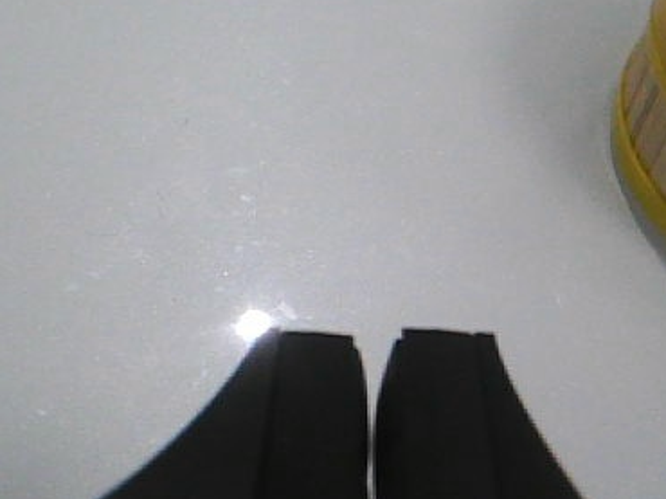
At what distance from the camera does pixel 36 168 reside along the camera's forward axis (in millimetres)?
384

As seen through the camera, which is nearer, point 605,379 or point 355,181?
point 605,379

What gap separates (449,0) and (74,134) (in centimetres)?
20.9

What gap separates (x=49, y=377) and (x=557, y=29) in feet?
1.001

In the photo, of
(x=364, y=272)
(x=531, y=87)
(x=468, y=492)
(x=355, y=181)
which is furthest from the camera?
(x=531, y=87)

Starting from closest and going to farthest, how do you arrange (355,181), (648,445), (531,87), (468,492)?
(468,492)
(648,445)
(355,181)
(531,87)

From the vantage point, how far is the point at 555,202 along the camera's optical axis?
1.268 ft

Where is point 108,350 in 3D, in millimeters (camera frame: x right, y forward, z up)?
(-82, 332, -37)

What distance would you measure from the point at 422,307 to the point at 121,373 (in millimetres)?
116

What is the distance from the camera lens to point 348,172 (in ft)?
1.284

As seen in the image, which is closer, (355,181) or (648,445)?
(648,445)

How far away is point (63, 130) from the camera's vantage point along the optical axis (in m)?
0.397

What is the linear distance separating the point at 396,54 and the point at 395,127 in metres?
0.052

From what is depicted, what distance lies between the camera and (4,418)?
12.39 inches

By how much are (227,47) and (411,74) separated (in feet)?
0.303

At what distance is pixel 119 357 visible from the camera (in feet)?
1.086

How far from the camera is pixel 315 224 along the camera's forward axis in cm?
37.3

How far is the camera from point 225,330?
34.0 centimetres

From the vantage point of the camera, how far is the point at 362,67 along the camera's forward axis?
0.433 metres

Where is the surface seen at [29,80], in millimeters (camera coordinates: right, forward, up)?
(-141, 416, 79)

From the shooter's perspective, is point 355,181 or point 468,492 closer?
point 468,492

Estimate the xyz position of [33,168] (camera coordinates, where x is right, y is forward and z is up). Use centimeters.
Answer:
(-12.8, 38.3, 3.5)

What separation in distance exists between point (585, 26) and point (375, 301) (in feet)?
0.706
